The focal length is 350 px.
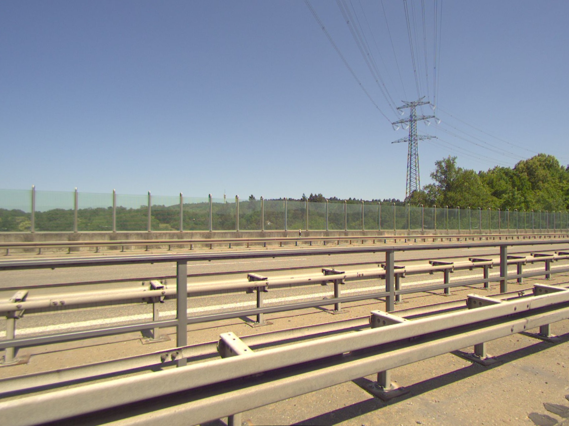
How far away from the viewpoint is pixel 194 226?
23.8m

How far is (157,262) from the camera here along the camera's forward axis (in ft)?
43.9

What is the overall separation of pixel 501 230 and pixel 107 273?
4289 cm

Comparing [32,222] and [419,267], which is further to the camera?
[32,222]

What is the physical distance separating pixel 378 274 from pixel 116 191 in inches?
762

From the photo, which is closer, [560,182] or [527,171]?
[560,182]

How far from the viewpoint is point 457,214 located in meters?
38.4

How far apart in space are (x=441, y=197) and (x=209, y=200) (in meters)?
61.9

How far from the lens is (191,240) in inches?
880

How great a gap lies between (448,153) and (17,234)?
74.2 m

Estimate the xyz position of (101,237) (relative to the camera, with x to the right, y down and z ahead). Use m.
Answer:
(-10.84, 1.38, 20.84)

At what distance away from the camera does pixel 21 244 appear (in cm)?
1796

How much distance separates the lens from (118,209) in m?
21.4

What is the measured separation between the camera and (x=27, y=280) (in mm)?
9019

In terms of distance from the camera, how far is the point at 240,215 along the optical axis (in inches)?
1004

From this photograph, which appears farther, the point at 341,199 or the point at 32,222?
the point at 341,199

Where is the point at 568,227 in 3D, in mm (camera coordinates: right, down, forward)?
(42542, 2097, 52097)

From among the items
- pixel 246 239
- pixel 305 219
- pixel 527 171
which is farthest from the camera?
pixel 527 171

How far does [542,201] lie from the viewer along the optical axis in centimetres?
5785

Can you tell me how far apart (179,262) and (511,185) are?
64201 millimetres

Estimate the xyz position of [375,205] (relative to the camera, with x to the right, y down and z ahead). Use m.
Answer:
(8.44, -0.72, 32.59)

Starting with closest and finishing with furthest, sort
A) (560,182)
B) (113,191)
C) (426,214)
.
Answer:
1. (113,191)
2. (426,214)
3. (560,182)

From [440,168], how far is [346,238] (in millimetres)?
52986
